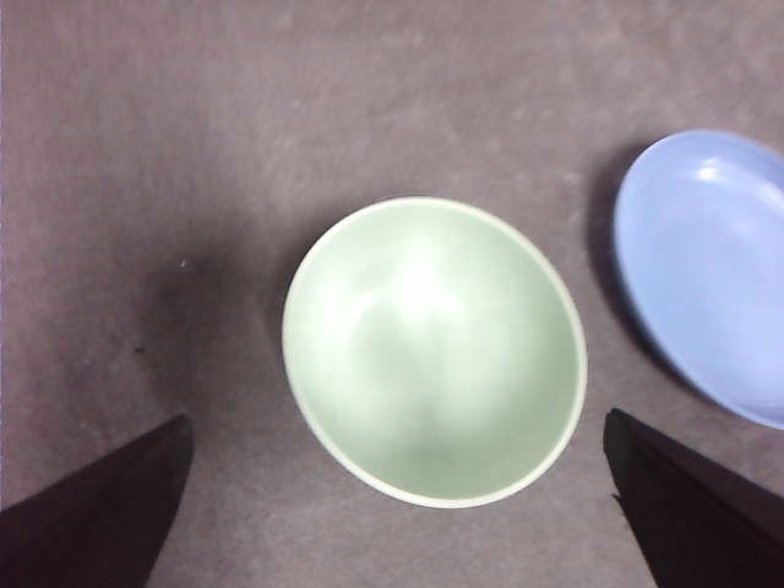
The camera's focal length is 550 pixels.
<question>Is the fingertip distance to the bowl located at x=435, y=349 shorter than 10 inches?</question>
<answer>yes</answer>
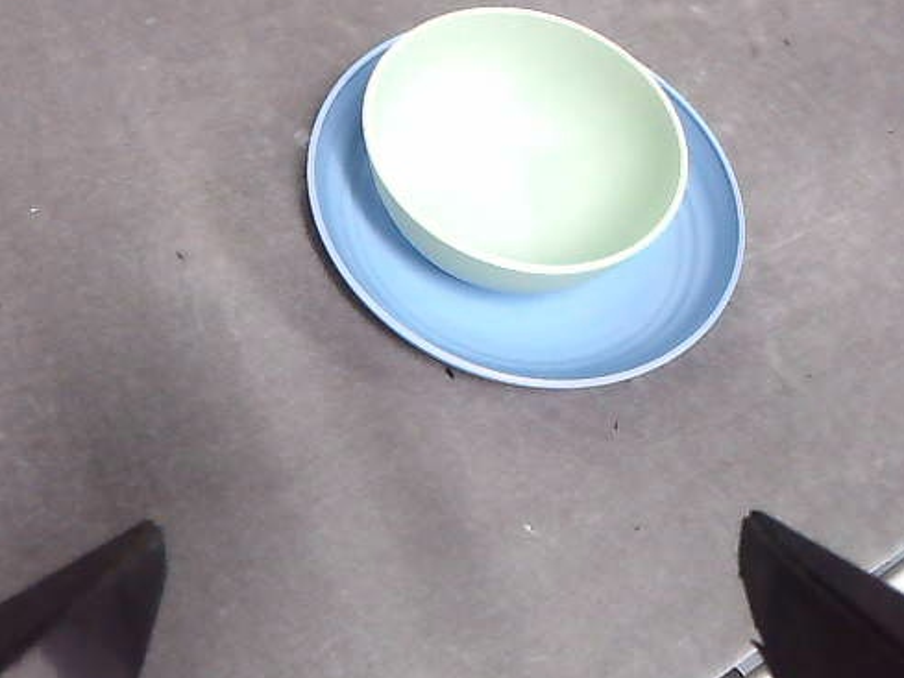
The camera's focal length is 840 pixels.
<question>Is the fingertip distance to the bowl located at x=525, y=146 shorter than 29 inches?</question>
<answer>yes</answer>
